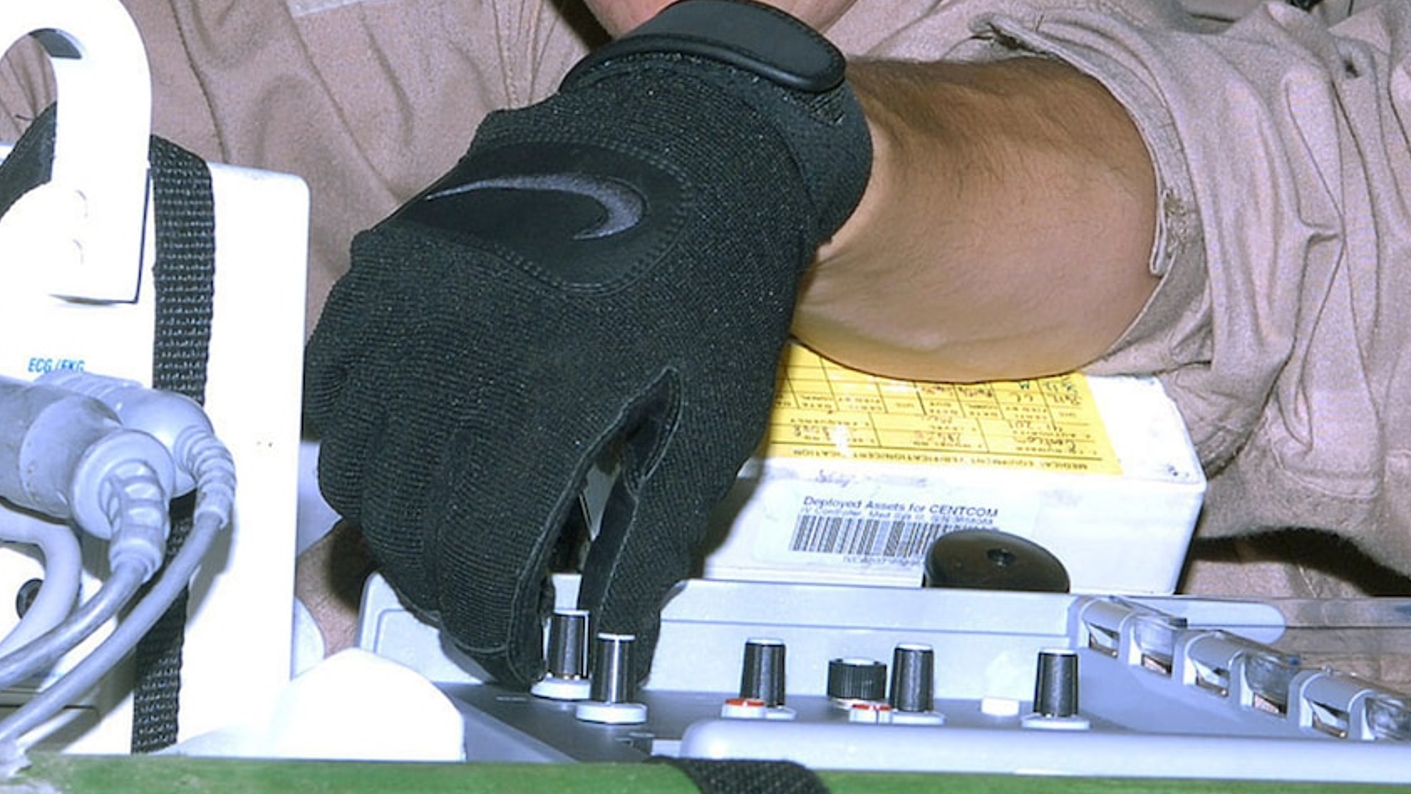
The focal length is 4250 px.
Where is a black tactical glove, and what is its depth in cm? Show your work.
Position in the image: (582, 322)
Edge pixels: (401, 597), (790, 20)
Span in the image = sqrt((790 - 401)**2 + (597 - 20)**2) = 696 px
Actual span ~ 15.1 cm
Depth = focal length * actual span / span in the image = 4250 * 15.1 / 696 = 92.2 cm
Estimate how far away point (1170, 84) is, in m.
1.155
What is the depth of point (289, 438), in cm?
92.7
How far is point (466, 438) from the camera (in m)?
0.909
